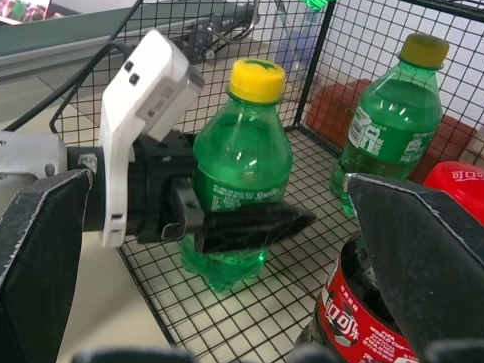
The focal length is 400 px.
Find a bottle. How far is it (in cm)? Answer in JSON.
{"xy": [396, 120], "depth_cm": 28.8}
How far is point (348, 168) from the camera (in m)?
0.33
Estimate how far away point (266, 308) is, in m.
0.27
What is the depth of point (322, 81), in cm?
44.1
